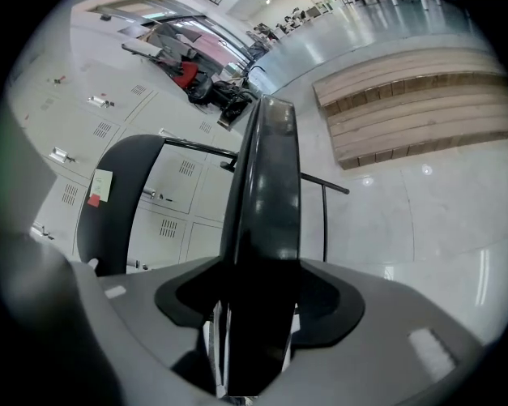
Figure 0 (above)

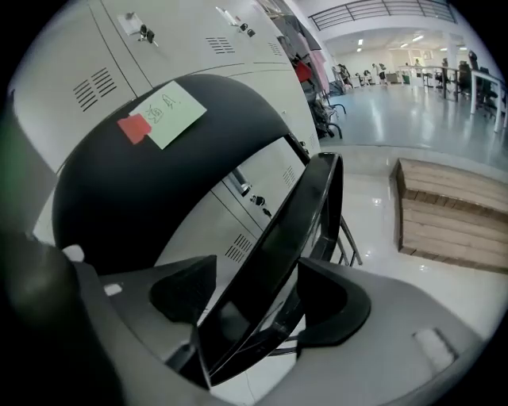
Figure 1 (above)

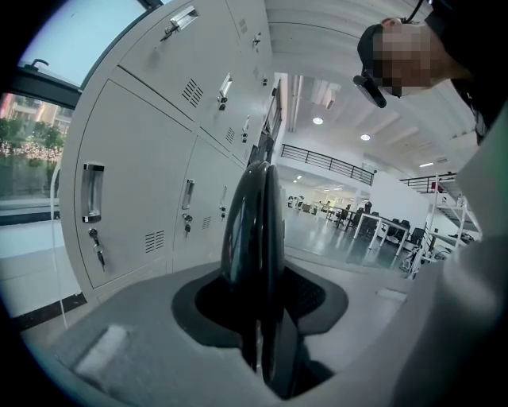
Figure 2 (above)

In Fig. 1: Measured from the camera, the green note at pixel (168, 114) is 4.4 inches away.
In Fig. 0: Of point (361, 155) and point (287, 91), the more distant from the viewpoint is point (287, 91).
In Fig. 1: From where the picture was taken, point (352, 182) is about 34.8 inches away.
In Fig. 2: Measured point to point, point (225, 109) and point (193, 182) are 12.5 inches apart.
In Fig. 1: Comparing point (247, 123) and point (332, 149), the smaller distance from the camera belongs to point (247, 123).
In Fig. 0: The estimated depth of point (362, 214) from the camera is 17.2 inches.
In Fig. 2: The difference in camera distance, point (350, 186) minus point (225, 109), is 233.0 inches.
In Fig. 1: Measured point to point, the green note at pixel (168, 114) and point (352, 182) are 48.1 inches apart.
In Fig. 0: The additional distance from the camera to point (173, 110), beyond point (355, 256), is 2.5 inches.
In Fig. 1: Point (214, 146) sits 6.3 inches from the camera.
